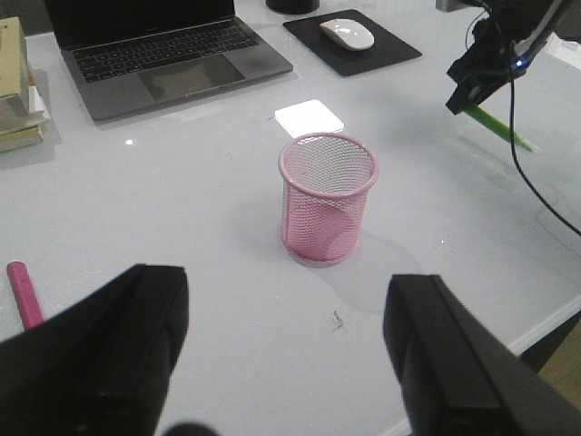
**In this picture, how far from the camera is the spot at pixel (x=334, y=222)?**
39.4cm.

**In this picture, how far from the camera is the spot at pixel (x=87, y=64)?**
66.5cm.

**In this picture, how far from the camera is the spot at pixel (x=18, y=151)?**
53.7cm.

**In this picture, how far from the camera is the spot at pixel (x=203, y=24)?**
77.5cm.

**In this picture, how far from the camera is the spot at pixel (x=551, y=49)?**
78.6cm.

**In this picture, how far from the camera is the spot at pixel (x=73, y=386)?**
7.4cm.

